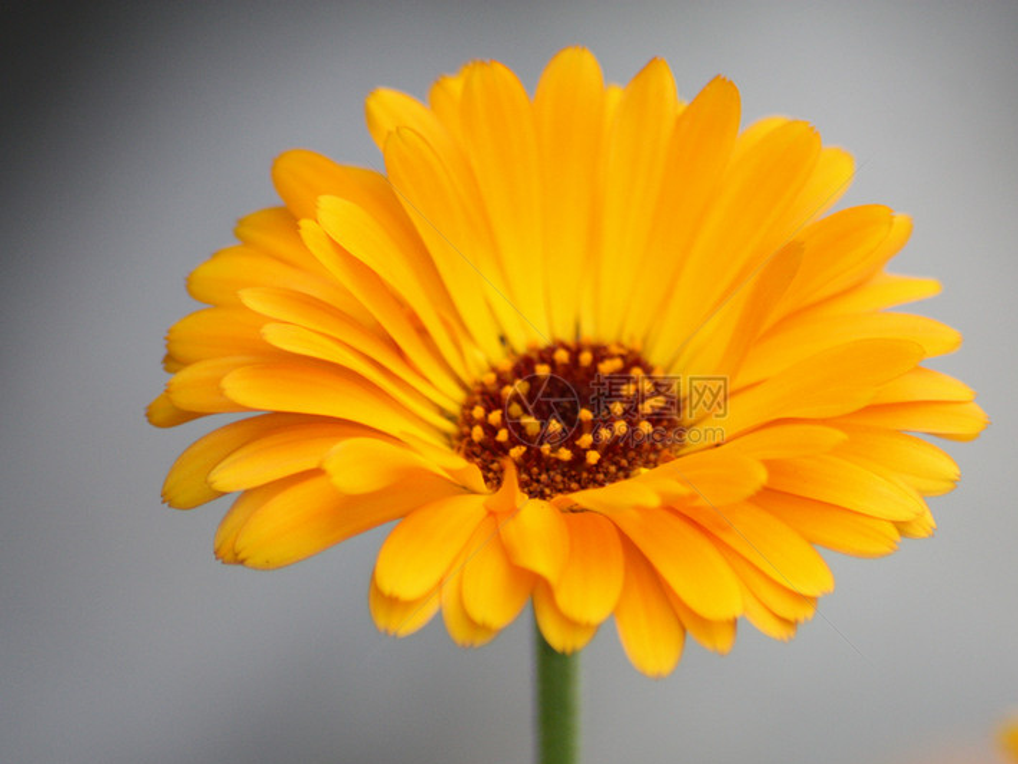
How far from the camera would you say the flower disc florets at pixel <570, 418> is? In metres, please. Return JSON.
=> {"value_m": 0.141}
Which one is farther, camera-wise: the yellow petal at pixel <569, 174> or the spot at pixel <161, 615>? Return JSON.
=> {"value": "spot at pixel <161, 615>"}
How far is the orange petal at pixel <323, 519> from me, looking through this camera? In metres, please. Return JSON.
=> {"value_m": 0.108}
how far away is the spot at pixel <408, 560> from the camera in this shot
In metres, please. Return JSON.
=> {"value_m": 0.105}
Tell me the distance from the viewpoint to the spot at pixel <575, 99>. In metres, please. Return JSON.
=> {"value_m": 0.127}
